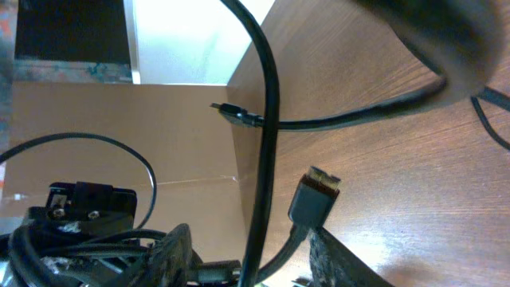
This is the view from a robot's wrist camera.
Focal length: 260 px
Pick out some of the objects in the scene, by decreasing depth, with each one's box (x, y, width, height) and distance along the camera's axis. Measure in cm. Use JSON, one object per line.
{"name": "brown cardboard box", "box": [0, 83, 245, 177], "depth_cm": 102.2}
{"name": "white panel", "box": [135, 0, 139, 84], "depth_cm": 83.9}

